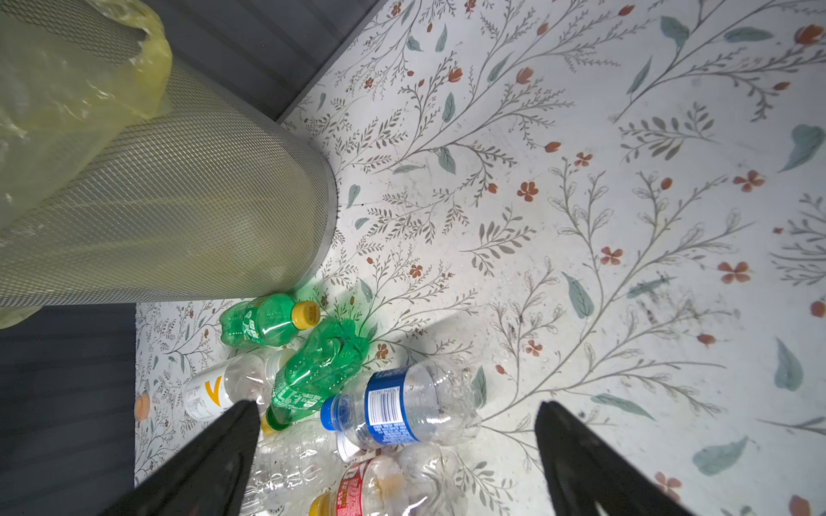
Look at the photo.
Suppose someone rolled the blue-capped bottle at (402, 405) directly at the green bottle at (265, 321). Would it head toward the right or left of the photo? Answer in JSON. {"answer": "left"}
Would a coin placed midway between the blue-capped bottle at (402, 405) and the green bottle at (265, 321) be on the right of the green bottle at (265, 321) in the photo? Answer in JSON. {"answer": "yes"}
